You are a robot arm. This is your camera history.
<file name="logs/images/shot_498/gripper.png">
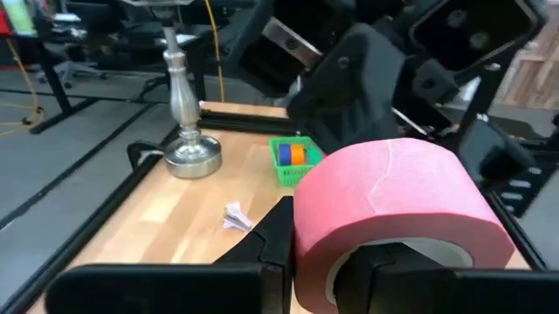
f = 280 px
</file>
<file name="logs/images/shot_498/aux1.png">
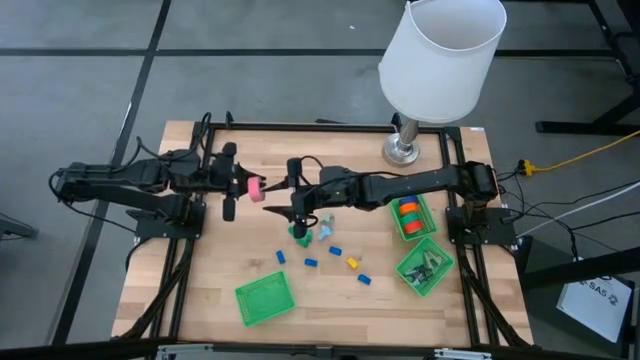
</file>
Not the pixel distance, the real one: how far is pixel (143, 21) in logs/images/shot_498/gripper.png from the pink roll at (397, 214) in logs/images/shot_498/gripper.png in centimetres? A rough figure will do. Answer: ~283 cm
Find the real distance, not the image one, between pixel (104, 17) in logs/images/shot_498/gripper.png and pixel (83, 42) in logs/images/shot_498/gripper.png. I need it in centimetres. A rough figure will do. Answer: ~28 cm
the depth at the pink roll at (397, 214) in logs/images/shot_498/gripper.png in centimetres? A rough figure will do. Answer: ~7 cm
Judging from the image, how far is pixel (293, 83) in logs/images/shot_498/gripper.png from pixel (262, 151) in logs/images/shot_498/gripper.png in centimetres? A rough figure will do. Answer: ~55 cm
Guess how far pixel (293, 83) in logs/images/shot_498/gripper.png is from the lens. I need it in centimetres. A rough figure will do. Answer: ~17 cm
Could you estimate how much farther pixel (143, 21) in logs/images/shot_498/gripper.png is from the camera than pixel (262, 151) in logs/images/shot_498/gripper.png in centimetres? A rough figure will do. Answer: ~163 cm
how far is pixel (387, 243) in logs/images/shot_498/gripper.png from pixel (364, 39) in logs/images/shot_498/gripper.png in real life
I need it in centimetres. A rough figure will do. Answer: ~10 cm
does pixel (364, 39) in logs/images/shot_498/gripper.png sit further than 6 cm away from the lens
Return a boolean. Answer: true
